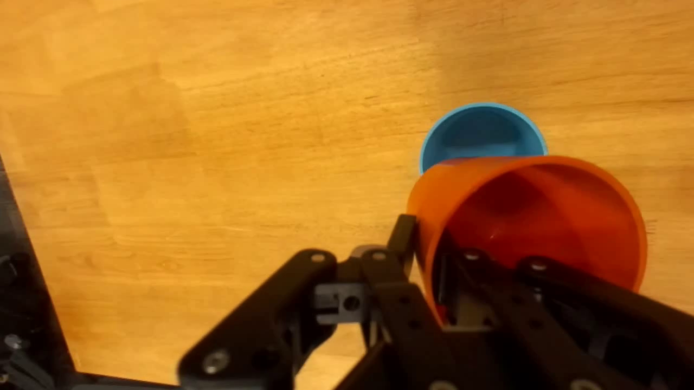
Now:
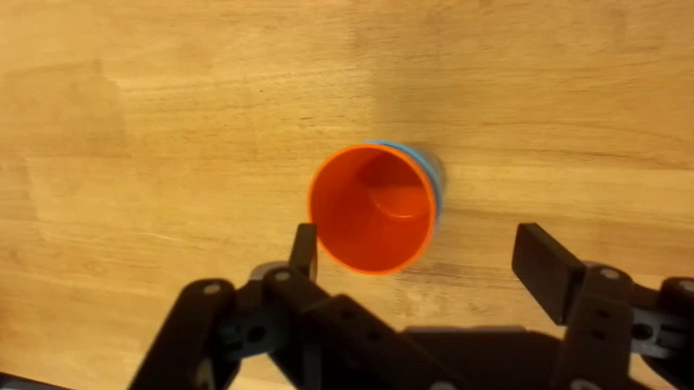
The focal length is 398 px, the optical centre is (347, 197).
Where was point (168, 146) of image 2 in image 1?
[233, 140]
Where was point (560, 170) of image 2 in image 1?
[637, 121]
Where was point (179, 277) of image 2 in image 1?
[253, 266]
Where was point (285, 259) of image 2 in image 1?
[358, 237]
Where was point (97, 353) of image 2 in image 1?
[178, 345]
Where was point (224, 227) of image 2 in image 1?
[295, 213]
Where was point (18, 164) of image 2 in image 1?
[85, 173]
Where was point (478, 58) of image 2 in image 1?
[545, 17]
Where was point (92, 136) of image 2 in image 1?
[155, 138]
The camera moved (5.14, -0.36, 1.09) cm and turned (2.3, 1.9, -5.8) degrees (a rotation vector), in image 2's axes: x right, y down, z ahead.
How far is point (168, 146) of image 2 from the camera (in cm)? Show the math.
Same point in image 1: (233, 140)
Lens distortion: small
With the camera's turn undone = (233, 140) rotated by (-2.3, -1.9, 5.8) degrees = (225, 144)
Parallax in x = 225 - 168 = 57 px
Pixels from centre = 225 - 347 = -122 px
Depth = (focal length * move right - pixels from centre * move ahead) / parallax = (398 * 5.14 - (-122) * 1.09) / 57 = (2045.72 - (-132.98)) / 57 = 2178.7 / 57 = 38.2 cm
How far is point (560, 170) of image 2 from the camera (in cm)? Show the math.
Same point in image 1: (637, 121)
Lens distortion: small
With the camera's turn undone = (637, 121) rotated by (-2.3, -1.9, 5.8) degrees = (621, 167)
Parallax in x = 621 - 560 = 61 px
Pixels from centre = 621 - 347 = 274 px
Depth = (focal length * move right - pixels from centre * move ahead) / parallax = (398 * 5.14 - 274 * 1.09) / 61 = (2045.72 - 298.66) / 61 = 1747.06 / 61 = 28.6 cm
